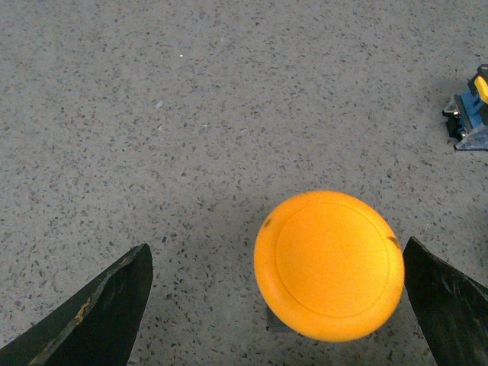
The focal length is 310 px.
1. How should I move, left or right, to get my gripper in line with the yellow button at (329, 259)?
Right.
